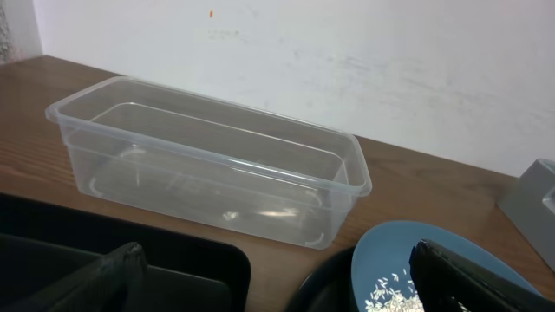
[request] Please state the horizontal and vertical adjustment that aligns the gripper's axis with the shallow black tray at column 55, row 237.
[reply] left: 19.9 cm; down: 10.1 cm
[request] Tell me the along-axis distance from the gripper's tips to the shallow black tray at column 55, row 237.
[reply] 11.9 cm
